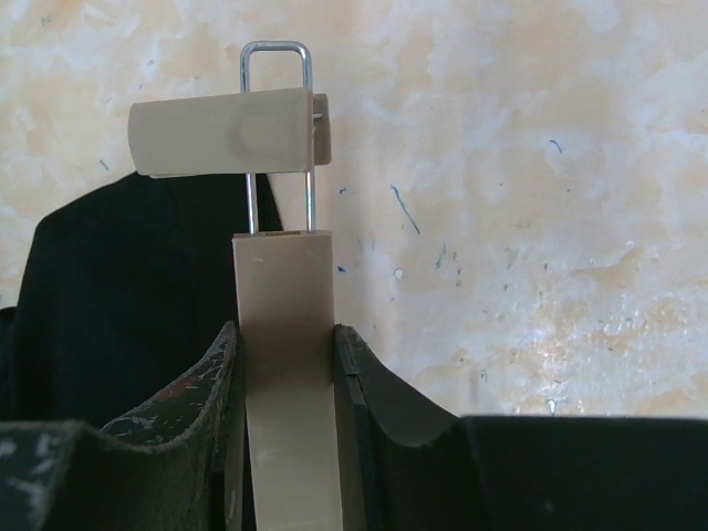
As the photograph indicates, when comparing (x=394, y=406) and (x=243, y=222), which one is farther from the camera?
(x=243, y=222)

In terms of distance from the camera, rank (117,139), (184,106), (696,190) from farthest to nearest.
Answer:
(117,139) > (696,190) > (184,106)

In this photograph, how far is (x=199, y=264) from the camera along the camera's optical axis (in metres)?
0.22

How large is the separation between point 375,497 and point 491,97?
183mm

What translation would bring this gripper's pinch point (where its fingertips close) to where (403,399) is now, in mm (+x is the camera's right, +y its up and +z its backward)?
(26, -3, 60)

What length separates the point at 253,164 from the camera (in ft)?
0.42

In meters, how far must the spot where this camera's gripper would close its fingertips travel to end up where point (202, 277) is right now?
0.09

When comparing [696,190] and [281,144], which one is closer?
[281,144]

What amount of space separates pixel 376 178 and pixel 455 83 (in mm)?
52

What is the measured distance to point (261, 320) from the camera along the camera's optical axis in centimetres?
13.3

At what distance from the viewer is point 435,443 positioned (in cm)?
4.2

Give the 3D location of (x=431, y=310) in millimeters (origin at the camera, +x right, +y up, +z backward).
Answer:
(34, -20, -213)

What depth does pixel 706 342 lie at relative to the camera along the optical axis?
200 mm

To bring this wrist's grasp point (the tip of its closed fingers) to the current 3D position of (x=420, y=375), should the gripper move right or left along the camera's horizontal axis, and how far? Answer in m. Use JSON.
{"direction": "right", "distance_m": 0.046}

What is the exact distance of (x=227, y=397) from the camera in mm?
86

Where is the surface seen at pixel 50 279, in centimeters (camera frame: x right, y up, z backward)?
(-14.1, -0.6, -21.0)

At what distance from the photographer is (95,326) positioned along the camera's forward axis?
0.687 feet

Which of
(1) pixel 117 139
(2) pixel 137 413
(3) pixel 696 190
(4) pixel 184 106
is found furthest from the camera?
(1) pixel 117 139

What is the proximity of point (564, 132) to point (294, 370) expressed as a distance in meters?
0.15

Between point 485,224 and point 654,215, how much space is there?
6.5 cm

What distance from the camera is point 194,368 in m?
0.10

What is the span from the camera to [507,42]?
0.20 meters

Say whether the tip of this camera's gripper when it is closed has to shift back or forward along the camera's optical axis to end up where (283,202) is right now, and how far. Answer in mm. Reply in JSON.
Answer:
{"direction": "forward", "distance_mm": 73}

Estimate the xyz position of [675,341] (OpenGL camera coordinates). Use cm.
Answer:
(12.8, -3.0, -20.1)

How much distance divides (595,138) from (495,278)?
69 millimetres

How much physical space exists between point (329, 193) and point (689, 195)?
0.14 meters
